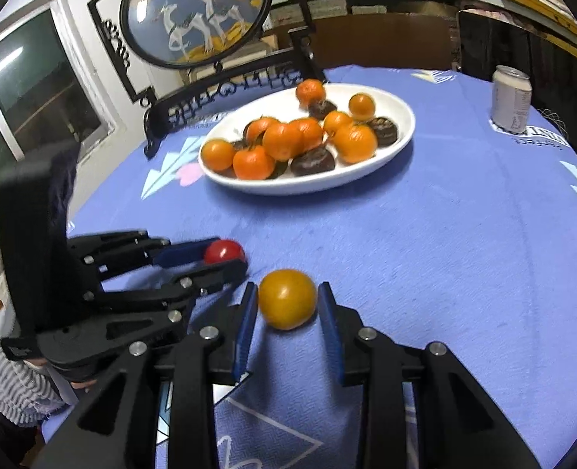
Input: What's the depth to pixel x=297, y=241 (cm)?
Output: 18.8 cm
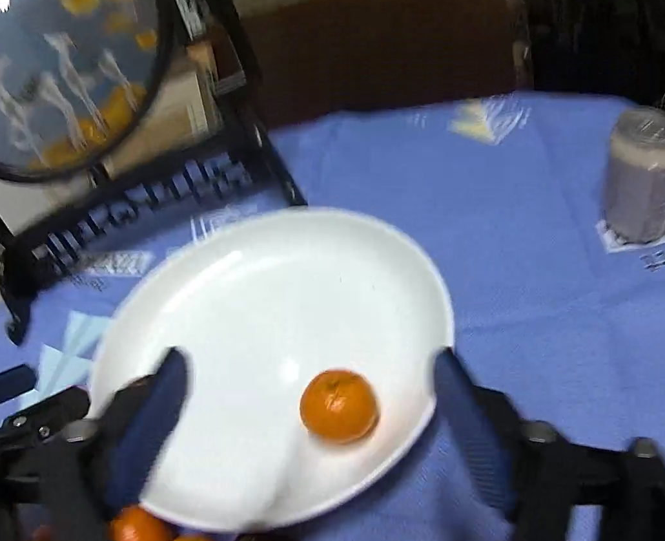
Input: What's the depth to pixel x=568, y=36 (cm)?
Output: 69.8 cm
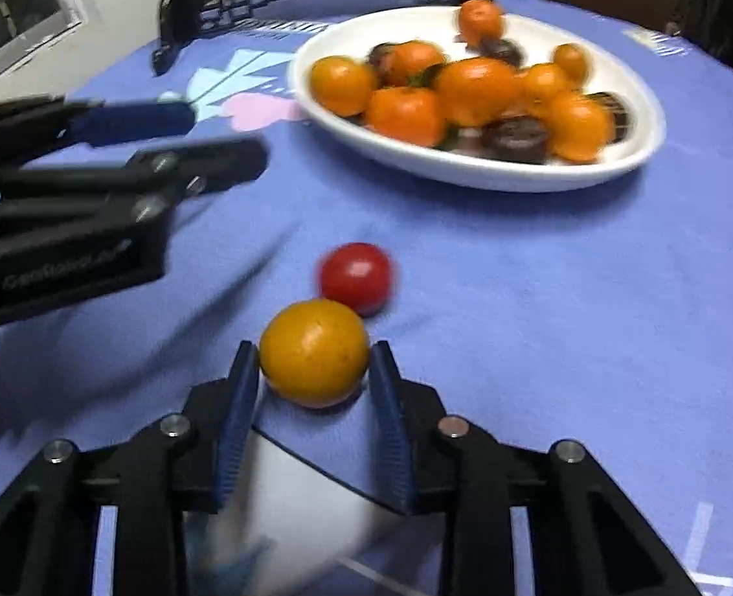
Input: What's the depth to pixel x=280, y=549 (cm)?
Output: 11.3 cm
